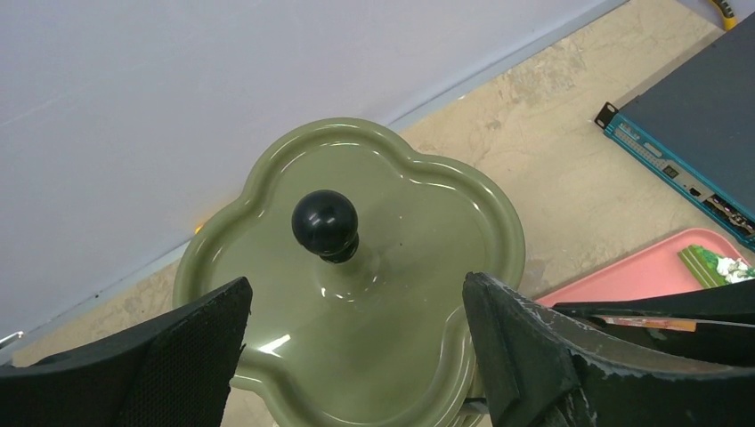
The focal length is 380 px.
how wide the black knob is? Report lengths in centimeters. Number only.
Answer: 2.8
